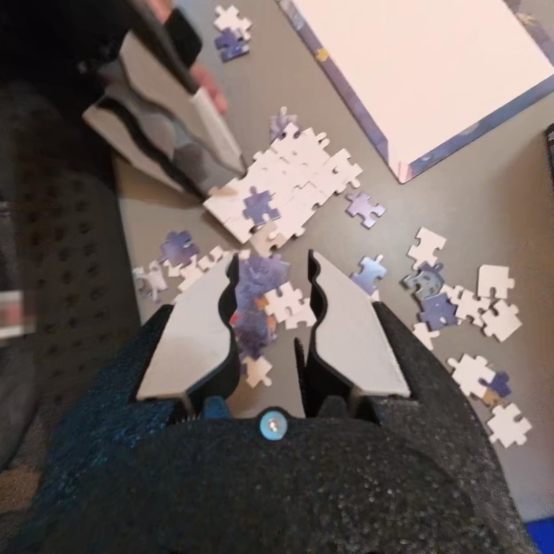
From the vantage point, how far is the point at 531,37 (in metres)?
0.245

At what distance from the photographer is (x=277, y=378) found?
22.6 centimetres

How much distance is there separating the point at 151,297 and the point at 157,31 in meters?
0.199

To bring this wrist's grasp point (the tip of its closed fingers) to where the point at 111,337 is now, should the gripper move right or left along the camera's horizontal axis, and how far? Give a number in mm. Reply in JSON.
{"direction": "left", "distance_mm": 151}

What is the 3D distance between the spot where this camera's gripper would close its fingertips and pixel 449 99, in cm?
26.4

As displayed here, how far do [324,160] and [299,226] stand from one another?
0.240 ft

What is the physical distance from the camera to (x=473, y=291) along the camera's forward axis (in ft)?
0.750

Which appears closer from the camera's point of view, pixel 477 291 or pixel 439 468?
pixel 439 468

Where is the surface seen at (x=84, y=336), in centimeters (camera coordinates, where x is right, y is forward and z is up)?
(-17.6, 21.3, -5.5)

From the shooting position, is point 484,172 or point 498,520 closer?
point 498,520

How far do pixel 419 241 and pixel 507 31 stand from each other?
0.245 meters

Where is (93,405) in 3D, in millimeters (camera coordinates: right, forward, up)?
(-46, 59, -33)

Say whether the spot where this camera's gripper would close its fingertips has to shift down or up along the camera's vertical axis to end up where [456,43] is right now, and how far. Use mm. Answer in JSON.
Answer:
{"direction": "up", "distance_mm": 232}

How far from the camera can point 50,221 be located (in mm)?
222

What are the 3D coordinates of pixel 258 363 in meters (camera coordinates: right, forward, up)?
(-0.018, 0.227, -0.084)

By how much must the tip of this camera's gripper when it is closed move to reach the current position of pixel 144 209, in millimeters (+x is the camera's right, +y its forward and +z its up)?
(-137, 90, 56)

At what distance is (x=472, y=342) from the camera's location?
0.225 m

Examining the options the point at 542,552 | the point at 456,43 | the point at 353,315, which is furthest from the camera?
the point at 456,43

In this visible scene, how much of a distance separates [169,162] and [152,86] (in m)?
0.065

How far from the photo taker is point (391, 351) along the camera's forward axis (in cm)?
7.3

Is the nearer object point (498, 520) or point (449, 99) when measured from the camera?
point (498, 520)

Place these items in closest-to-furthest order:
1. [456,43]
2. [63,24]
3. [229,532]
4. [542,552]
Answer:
1. [229,532]
2. [63,24]
3. [542,552]
4. [456,43]

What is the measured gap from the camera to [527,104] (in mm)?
240

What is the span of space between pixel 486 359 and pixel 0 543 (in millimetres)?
506

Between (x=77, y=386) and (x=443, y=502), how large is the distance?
275mm

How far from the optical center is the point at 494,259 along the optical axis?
23.0 cm

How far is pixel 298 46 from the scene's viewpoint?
0.823 ft
